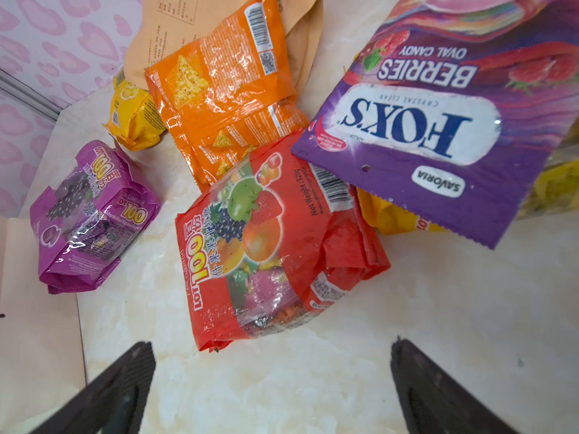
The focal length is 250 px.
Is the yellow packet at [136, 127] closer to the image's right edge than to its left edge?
No.
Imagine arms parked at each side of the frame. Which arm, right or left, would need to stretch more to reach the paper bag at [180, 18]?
Right.
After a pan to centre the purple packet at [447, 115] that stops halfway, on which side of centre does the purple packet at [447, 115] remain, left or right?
Right.
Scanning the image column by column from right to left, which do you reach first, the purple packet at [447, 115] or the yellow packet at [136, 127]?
The purple packet.
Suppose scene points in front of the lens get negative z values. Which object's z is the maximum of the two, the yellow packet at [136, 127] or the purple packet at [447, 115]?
The purple packet.
